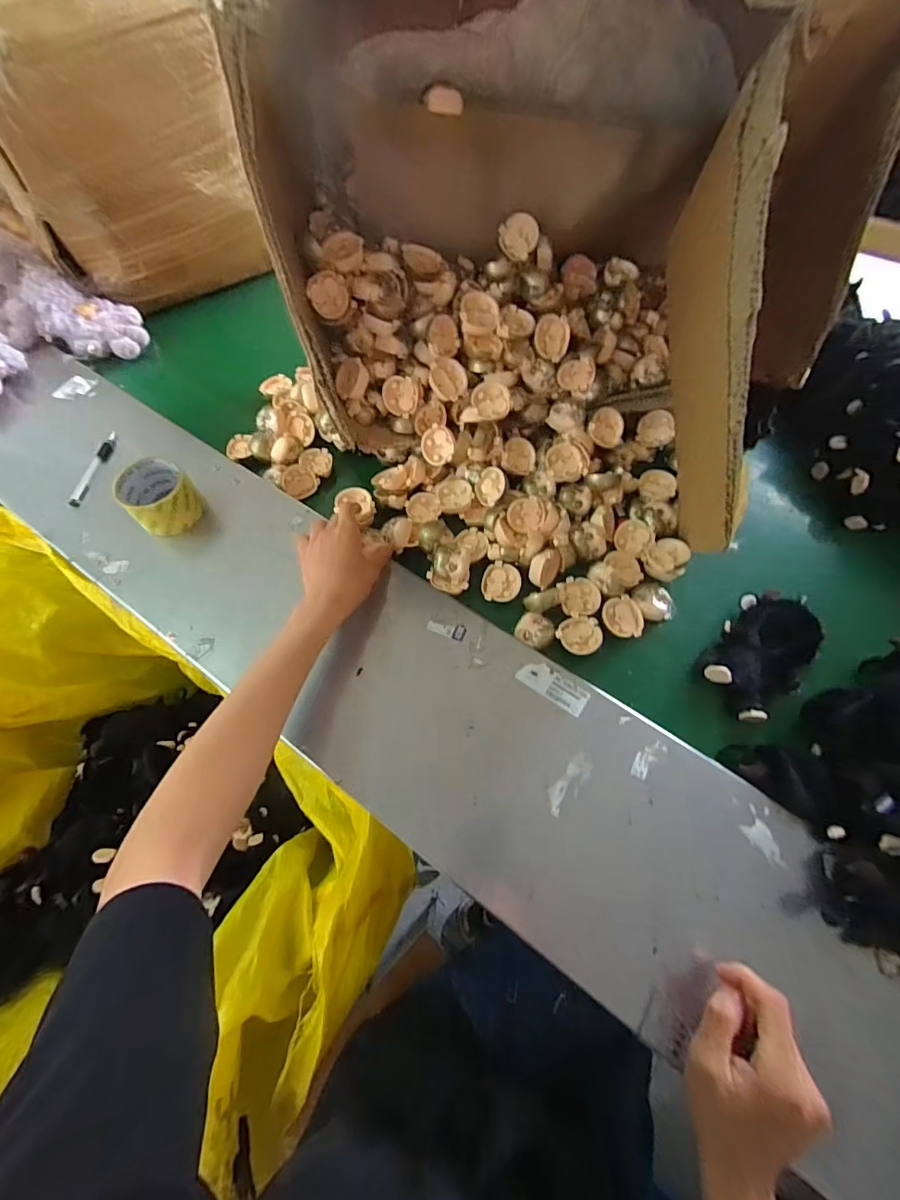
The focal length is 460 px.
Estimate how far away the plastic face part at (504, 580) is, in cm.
58.6
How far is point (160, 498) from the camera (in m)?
0.58
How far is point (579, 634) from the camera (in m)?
0.55
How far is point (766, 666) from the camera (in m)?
0.51
